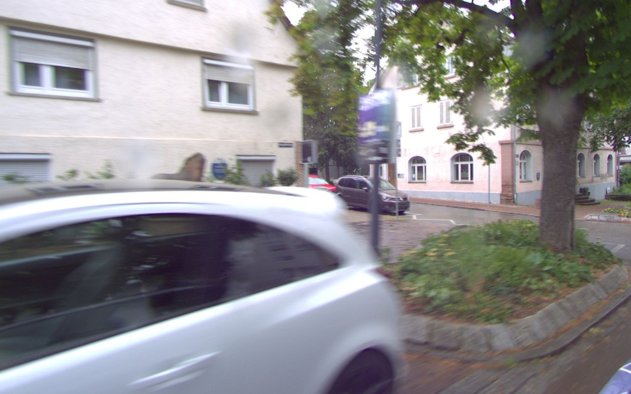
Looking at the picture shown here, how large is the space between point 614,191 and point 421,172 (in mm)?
16050

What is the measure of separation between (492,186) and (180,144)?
1820 centimetres

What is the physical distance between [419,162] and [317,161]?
15172 millimetres

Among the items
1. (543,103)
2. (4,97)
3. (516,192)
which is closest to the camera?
(543,103)

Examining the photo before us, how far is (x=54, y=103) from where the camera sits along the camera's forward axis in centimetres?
888

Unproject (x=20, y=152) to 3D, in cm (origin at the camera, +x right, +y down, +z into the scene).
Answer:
(-654, -95, 862)

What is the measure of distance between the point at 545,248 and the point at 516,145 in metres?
15.3

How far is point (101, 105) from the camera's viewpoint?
30.8ft

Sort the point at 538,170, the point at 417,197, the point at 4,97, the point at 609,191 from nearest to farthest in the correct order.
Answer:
the point at 4,97 < the point at 538,170 < the point at 417,197 < the point at 609,191

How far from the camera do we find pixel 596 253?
6.30m

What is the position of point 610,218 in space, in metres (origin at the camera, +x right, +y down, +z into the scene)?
(12.14, 0.87, 15.25)

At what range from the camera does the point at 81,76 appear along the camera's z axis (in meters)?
9.37

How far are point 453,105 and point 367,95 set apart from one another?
6.18 metres

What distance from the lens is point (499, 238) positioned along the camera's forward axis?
7.35 meters

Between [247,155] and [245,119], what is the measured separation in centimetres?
104

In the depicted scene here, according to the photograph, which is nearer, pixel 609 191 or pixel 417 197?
pixel 417 197

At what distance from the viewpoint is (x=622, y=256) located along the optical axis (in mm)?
7395

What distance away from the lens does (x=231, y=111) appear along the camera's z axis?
11146 mm

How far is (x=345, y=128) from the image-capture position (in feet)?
107

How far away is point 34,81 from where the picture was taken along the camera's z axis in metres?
8.92

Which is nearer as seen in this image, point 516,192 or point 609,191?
point 516,192

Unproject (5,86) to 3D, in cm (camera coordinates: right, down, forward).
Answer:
(-674, -234, 840)

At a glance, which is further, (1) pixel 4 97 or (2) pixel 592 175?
(2) pixel 592 175
